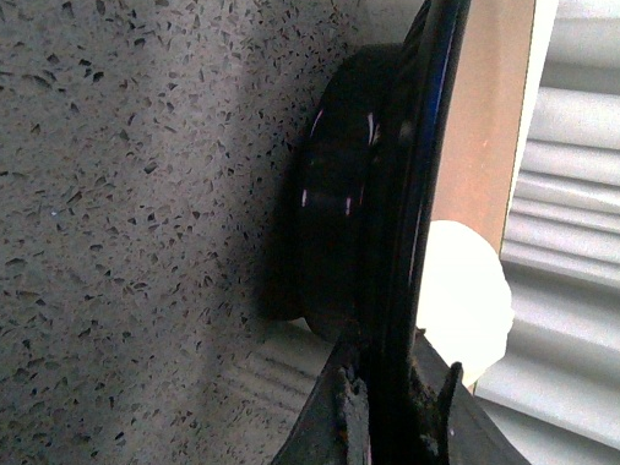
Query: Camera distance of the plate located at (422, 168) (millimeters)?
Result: around 71 mm
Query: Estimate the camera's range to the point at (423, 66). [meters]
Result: around 0.073 m
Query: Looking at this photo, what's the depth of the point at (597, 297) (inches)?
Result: around 22.6 in
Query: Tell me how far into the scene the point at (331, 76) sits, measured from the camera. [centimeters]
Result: around 16.1 cm
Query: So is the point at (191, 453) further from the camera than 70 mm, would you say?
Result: yes
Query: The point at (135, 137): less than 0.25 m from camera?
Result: yes
